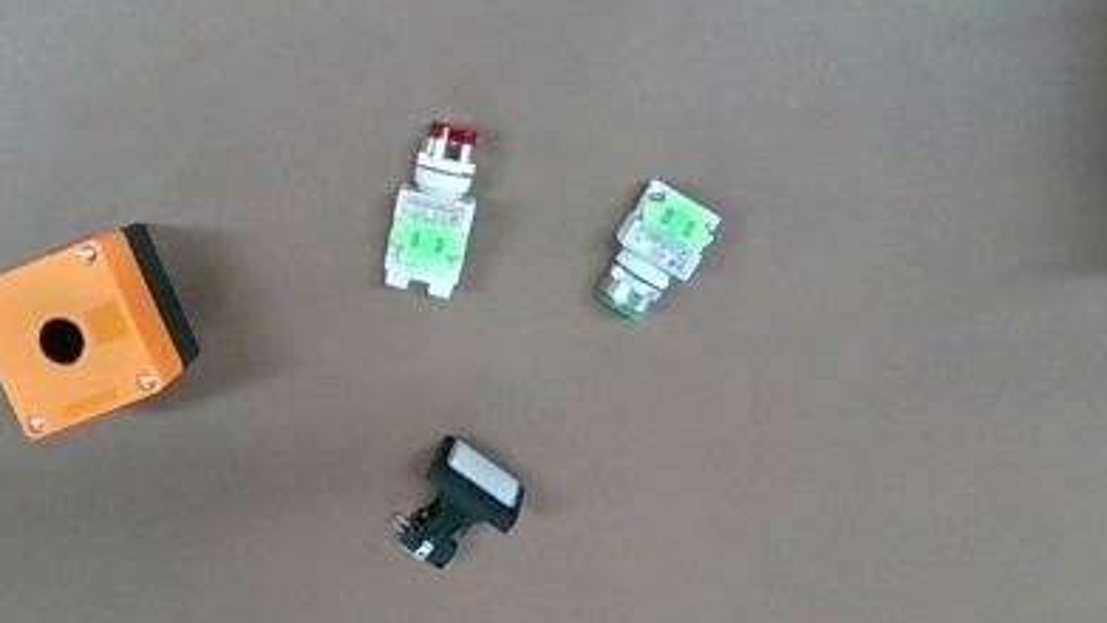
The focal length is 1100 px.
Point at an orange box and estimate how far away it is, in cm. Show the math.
Pixel: (83, 329)
Opposite edges: (52, 253), (115, 407)
Apparent size = sqrt((115 - 52)^2 + (407 - 253)^2) = 166 px
Real size ≈ 7.6 cm
Depth = focal length * real size / apparent size = 1100 * 7.6 / 166 = 50.4 cm
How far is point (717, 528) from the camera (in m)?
0.58
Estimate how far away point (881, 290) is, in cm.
55.3
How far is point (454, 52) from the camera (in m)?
0.54
